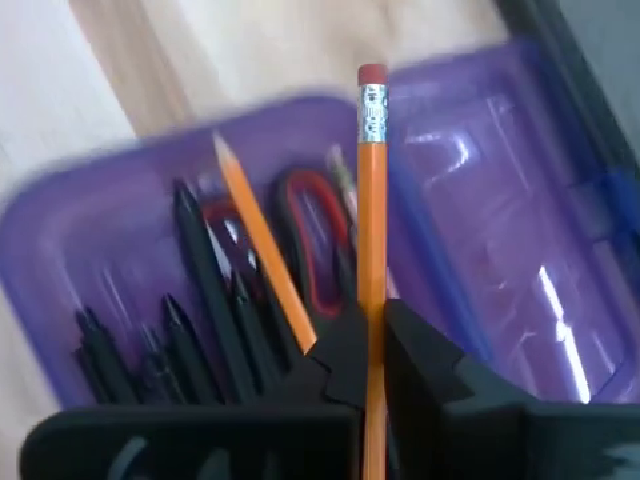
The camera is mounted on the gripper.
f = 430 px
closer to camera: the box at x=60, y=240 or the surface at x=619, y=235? box at x=60, y=240
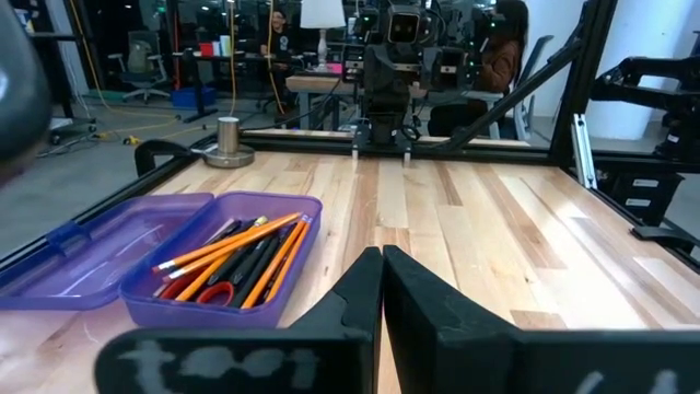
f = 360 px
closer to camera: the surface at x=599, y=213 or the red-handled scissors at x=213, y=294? red-handled scissors at x=213, y=294
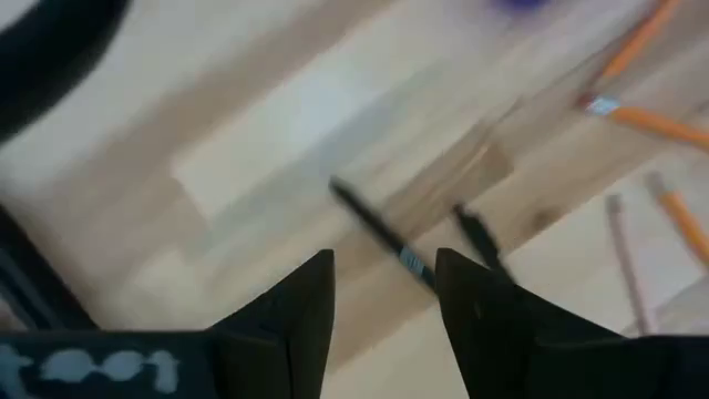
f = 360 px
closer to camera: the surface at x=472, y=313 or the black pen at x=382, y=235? surface at x=472, y=313
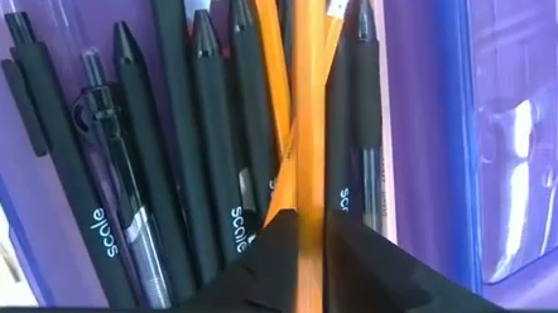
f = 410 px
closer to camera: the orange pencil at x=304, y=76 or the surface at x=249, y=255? surface at x=249, y=255
